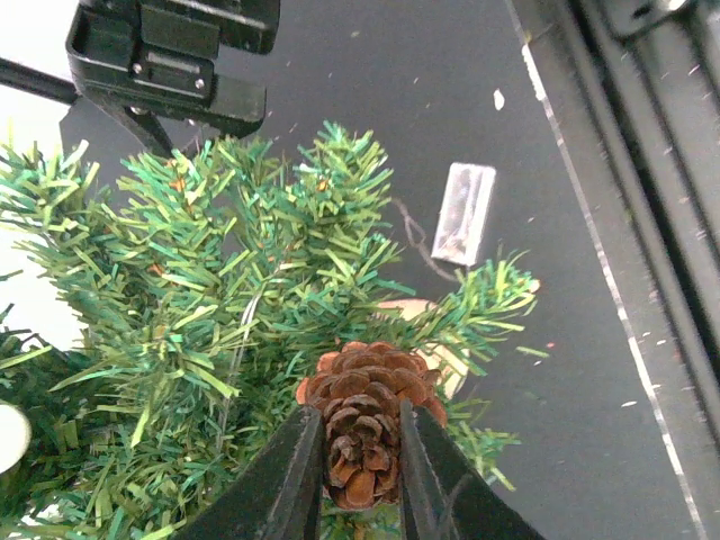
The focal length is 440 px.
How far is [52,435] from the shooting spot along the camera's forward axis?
136 mm

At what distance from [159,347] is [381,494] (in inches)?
2.44

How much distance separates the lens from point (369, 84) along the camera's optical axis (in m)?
0.407

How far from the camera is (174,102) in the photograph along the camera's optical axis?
0.162m

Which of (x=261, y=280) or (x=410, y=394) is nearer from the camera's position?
(x=410, y=394)

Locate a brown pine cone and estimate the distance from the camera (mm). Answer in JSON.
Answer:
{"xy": [366, 411], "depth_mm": 93}

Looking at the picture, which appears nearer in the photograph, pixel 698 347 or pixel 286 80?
pixel 698 347

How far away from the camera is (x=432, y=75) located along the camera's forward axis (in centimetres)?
37.4

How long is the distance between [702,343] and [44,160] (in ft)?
1.176

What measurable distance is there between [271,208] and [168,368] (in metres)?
0.062

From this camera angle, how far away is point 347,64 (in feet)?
1.377

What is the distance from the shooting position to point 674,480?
28.2 cm

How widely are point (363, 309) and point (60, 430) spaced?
0.106m

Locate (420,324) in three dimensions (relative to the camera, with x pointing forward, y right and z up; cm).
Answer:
(19.4, 2.6, -2.2)

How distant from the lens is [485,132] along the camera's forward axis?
350mm

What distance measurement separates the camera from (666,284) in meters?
0.288

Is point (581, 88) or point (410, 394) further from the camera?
point (581, 88)

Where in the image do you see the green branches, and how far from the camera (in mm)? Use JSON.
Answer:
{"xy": [204, 293], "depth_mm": 177}

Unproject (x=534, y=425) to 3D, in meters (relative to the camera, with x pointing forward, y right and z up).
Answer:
(0.328, 0.130, -0.114)
